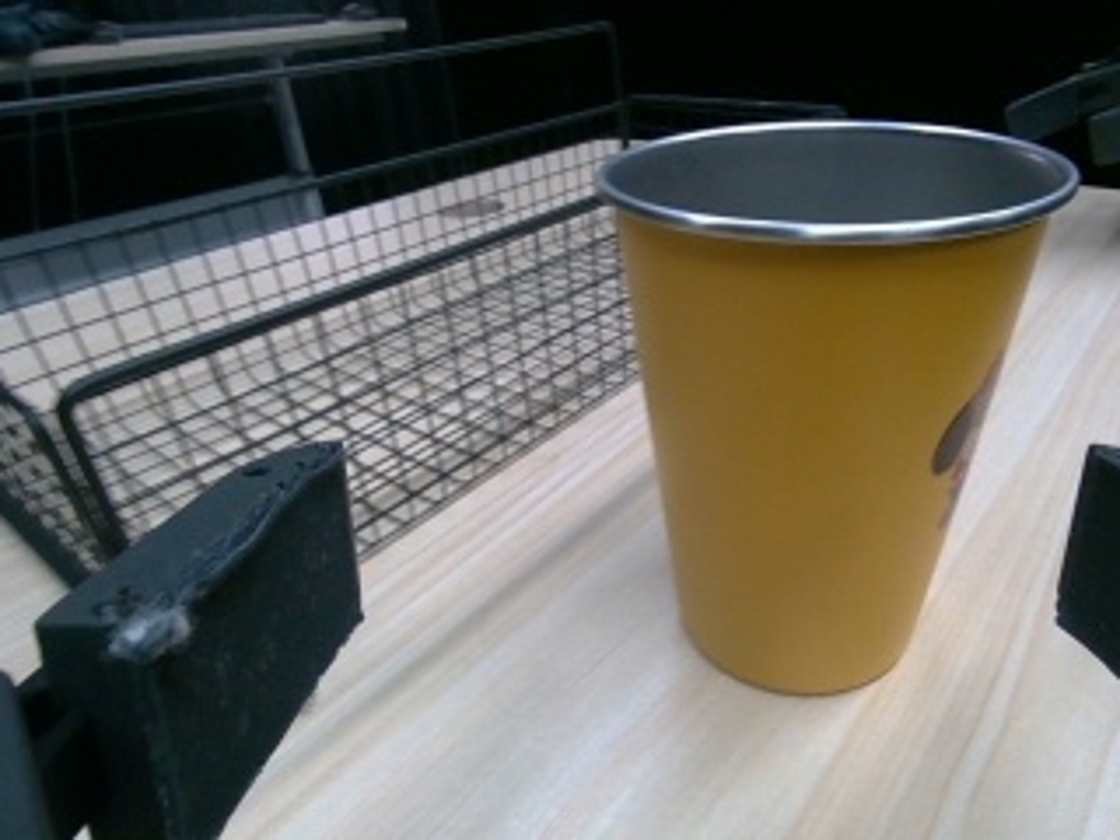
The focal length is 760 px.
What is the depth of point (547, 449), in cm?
27.2
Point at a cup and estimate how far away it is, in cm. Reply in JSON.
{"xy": [834, 239], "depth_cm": 10.6}
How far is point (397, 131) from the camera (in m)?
2.583
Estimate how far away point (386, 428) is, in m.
0.285
